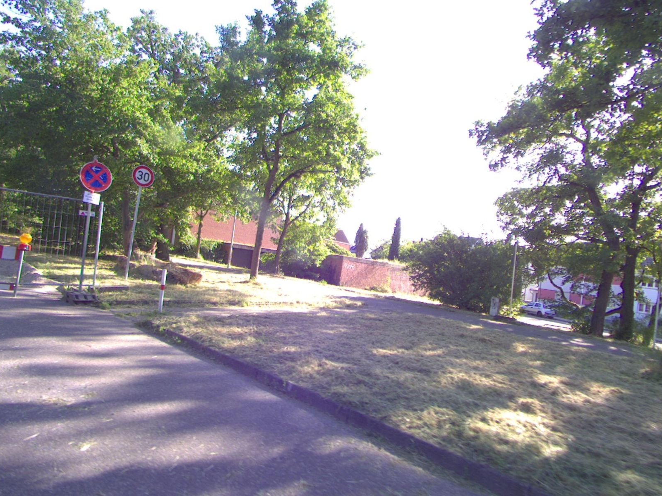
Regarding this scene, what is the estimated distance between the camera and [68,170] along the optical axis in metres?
16.3

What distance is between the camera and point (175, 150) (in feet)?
56.8

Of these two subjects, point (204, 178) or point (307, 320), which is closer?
point (307, 320)

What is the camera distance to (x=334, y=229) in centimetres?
2710

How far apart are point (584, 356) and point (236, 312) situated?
8231 millimetres

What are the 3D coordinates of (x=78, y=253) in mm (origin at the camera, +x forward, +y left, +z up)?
(22722, 13563, -303)

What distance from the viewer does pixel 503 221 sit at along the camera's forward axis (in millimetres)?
27163

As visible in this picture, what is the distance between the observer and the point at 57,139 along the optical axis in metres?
16.1

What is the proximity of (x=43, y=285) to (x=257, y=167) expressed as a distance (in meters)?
8.63

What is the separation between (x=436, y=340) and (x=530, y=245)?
836 inches

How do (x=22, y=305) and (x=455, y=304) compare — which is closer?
(x=22, y=305)

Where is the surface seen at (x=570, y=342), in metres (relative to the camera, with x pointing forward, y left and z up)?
(11.99, -7.28, -2.76)

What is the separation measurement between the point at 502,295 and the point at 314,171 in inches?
437

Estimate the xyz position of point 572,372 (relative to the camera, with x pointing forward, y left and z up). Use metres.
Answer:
(6.98, -4.27, -2.12)

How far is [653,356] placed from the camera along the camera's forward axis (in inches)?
291

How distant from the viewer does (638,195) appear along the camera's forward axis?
19.3 meters

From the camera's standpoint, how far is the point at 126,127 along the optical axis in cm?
1543

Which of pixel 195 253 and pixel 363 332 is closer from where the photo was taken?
pixel 363 332

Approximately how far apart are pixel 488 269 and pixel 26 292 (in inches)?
720

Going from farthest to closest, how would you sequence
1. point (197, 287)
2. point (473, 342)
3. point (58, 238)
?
point (58, 238) → point (197, 287) → point (473, 342)

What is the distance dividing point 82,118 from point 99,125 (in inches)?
21.2

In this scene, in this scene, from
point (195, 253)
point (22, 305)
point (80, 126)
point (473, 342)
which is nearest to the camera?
point (22, 305)

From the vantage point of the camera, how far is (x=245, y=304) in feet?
36.3
